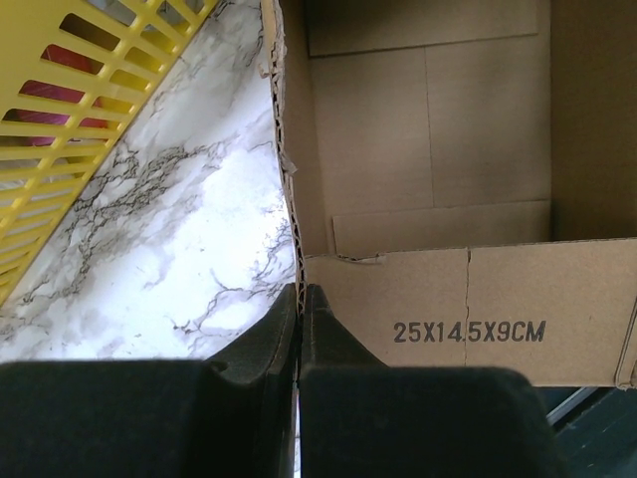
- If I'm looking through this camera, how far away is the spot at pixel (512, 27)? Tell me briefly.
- About 22.7cm.
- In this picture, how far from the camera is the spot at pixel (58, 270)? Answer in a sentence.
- The camera is 30.3cm from the spot at pixel (58, 270).
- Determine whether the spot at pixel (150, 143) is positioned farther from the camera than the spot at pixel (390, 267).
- Yes.
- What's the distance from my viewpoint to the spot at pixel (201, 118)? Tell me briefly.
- Somewhere near 26.6cm.
